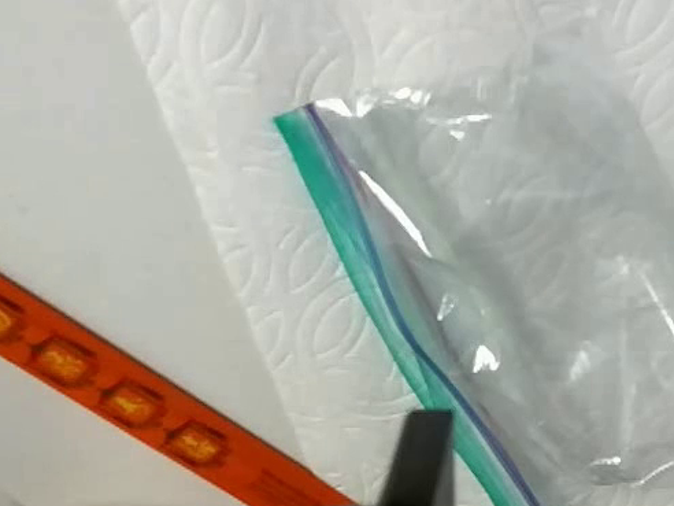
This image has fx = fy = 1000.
What's the camera depth reading for the orange packet seen at <86, 364>? Use inches.
14.5
Of point <439, 461> and point <606, 276>, which is a longer way from the camera?
point <606, 276>
i need the depth for point <350, 391>
Use inches.
14.6
Please tell me the depth of point <647, 277> as seen from the camera. Use inches.
13.5
How far does the camera sit from point <93, 51>? Use inches.
12.9
Distance from camera to point <519, 207>: does it exceed 10 in? Answer yes or no.
yes
What's the distance to point <429, 41> from the camera position? Use inches.
12.4
